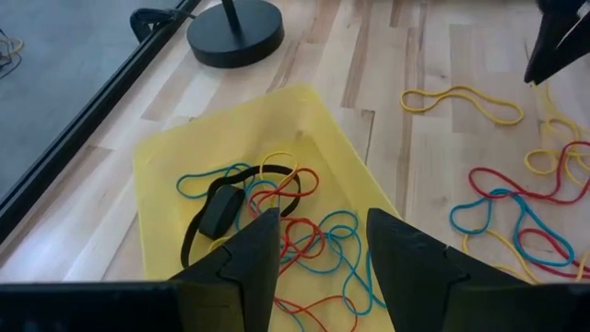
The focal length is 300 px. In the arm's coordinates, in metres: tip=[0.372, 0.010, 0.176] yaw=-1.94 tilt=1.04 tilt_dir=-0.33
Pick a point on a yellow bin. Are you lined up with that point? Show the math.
Yellow bin: at (283, 121)
Going straight down, the gripper lands at: (325, 324)
Error right in the image: about -0.036 m
Error up in the image: about 0.201 m
Image right, in the arm's axes = (cos(yaw), sin(yaw)) = (cos(-1.94), sin(-1.94)) = (-0.361, -0.933)
Image up, in the arm's axes = (-sin(yaw), cos(yaw)) = (0.933, -0.361)
Move = error right * image right + error up * image up = -0.036 * (-0.361, -0.933) + 0.201 * (0.933, -0.361) = (0.201, -0.039) m
Goal = tip + move = (0.372, 0.010) + (0.201, -0.039) = (0.573, -0.029) m
Length of the move = sqrt(0.201^2 + (-0.039)^2) = 0.205 m
Lined up (within 0.02 m)? 0.205 >= 0.02, so no
